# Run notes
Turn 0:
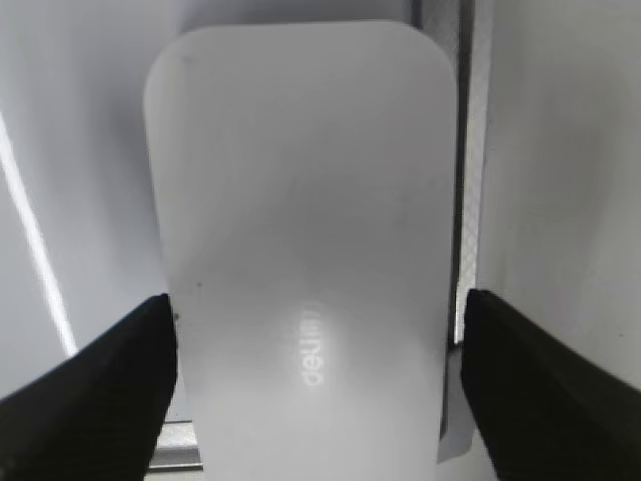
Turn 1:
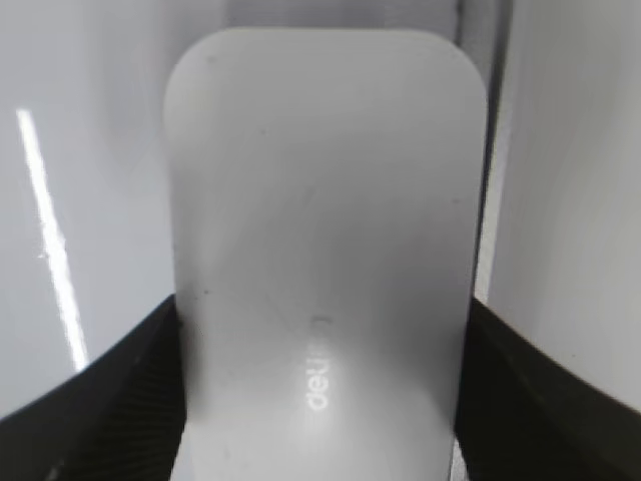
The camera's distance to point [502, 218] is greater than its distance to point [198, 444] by 5.2cm.
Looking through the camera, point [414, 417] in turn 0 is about 12.6cm away.
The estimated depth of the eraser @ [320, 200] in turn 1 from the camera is 9.8cm.
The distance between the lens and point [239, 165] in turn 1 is 9.7cm.
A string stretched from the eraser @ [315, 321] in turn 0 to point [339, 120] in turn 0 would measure 4.6cm.
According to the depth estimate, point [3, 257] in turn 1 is 17.3cm from the camera.
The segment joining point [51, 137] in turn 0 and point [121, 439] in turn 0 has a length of 8.3cm.
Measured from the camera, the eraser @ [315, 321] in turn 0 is 11.4cm away.
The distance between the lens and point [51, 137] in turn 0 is 13.2cm.
